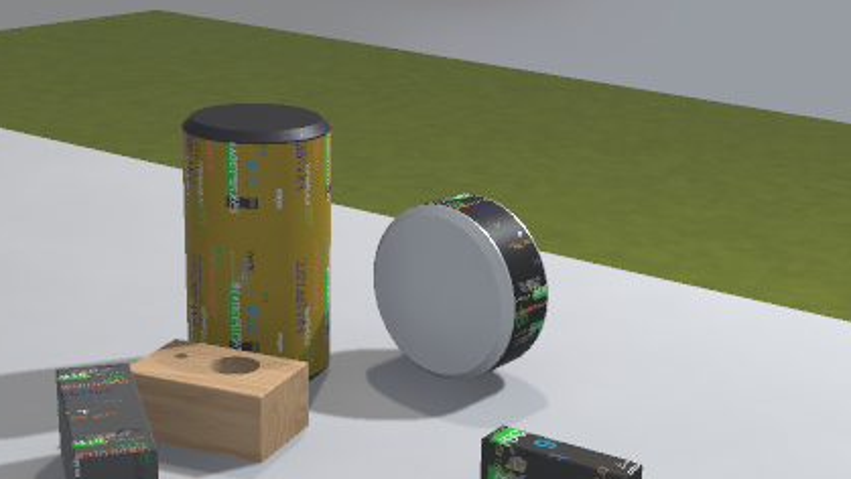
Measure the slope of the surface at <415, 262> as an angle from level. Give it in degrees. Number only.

90

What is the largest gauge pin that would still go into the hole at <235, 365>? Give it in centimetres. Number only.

2.1

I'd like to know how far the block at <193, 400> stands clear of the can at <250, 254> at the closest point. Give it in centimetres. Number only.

1.8

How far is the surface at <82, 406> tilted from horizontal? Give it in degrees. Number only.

0

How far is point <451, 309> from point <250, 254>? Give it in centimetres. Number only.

9.6

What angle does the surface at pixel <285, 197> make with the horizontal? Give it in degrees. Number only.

90

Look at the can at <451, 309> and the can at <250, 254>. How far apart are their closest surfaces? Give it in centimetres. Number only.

2.2

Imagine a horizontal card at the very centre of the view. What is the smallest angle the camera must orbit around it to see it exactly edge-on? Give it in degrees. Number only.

17

